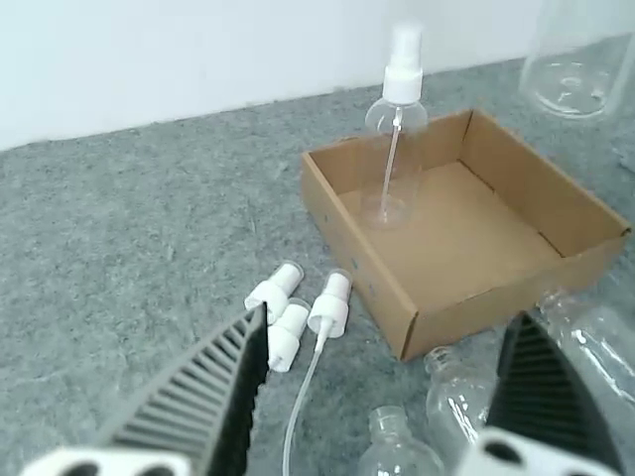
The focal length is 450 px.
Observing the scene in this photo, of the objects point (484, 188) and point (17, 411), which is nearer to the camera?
point (17, 411)

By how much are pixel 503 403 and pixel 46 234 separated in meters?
0.435

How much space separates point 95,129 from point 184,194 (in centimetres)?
19.3

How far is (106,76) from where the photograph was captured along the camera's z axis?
516 mm

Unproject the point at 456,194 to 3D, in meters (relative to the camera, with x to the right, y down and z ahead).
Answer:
(0.136, -0.047, 0.433)

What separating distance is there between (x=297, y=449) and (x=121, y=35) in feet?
1.510

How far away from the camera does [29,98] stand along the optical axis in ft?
1.663

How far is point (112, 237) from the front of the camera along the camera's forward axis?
41.1 cm

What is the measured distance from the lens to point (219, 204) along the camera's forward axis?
0.436 meters

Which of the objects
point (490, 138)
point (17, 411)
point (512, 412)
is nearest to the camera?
point (512, 412)

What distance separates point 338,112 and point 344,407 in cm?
37.3

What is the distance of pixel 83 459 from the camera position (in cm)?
7.4

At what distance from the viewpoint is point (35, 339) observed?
13.18 inches

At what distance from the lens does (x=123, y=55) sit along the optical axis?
0.505 meters

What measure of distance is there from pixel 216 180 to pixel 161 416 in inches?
15.60

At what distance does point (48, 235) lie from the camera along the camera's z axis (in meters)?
0.414

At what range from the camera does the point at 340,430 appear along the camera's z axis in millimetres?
278

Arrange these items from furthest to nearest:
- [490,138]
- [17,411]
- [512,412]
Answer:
[490,138]
[17,411]
[512,412]

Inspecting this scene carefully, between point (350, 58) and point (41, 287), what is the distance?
44.1 centimetres

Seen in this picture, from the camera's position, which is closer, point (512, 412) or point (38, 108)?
point (512, 412)

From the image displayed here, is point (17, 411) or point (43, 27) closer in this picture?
point (17, 411)

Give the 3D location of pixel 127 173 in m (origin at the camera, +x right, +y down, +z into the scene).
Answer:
(-0.200, -0.074, 0.474)

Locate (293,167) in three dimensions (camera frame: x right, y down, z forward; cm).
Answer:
(-2.5, -8.1, 47.4)
